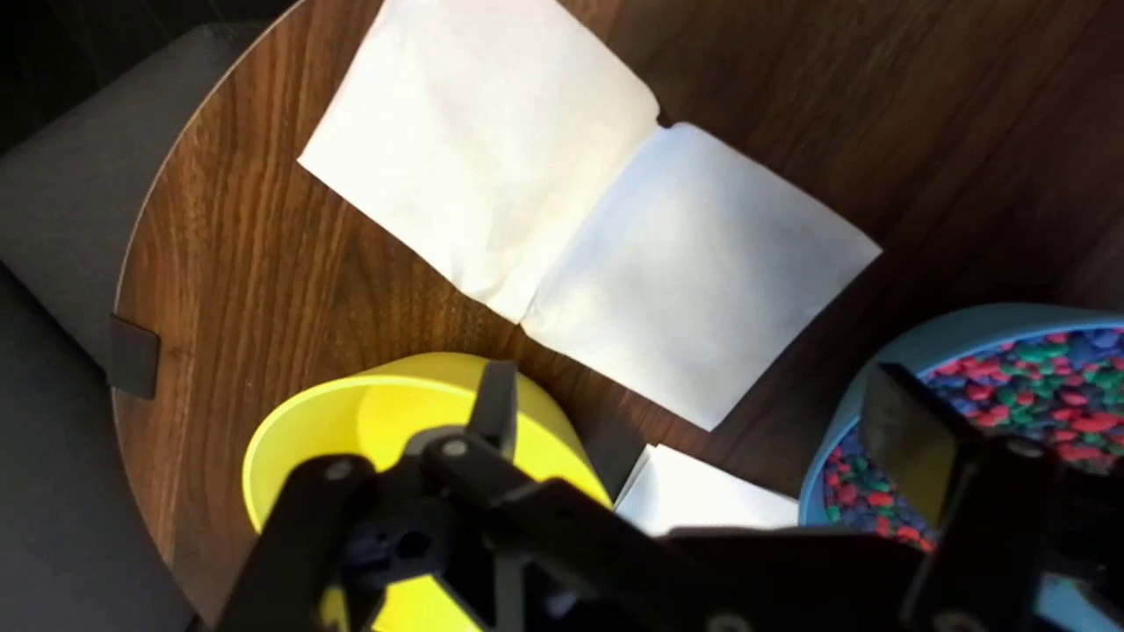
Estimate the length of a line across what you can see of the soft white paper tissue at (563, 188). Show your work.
True span ≈ 21.9 cm
Endpoints: (365, 39), (780, 351)
Span in the image = √((780 - 365)² + (351 - 39)²) = 519 px
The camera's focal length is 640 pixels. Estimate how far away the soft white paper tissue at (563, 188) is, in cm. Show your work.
Distance from the camera = focal length × true span / span in the image = 640 × 21.9 / 519 = 27.0 cm
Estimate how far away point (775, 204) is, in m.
0.260
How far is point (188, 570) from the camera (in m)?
0.450
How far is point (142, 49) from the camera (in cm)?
135.2
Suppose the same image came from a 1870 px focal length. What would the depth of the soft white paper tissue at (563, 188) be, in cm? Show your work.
Distance from the camera = focal length × true span / span in the image = 1870 × 21.9 / 519 = 78.9 cm
